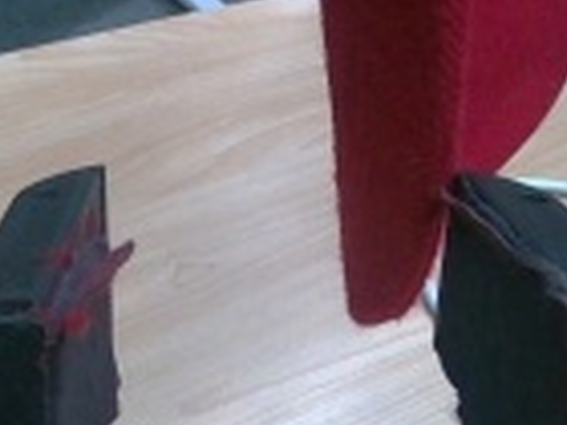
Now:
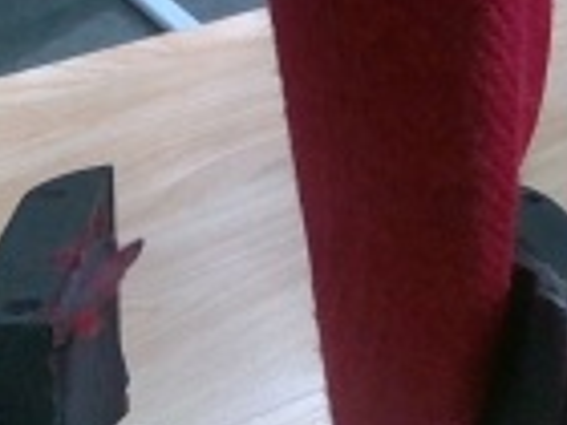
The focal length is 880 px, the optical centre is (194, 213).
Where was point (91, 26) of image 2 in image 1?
[123, 10]
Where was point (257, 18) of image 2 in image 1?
out of view
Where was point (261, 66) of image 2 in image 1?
[312, 41]
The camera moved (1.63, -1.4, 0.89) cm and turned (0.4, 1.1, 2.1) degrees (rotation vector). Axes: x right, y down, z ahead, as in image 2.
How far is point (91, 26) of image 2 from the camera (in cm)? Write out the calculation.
Match in image 1: (123, 10)
Lens distortion: small
With the camera's turn undone = (123, 10) rotated by (-0.4, -1.1, -2.1) degrees = (99, 19)
Shift in x = 99 - 91 = 8 px, too small to triangulate
Depth ~ 177.1 cm
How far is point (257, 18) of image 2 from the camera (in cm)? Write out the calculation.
Match in image 1: out of view, so can't triangulate
Depth ~ 55.2 cm
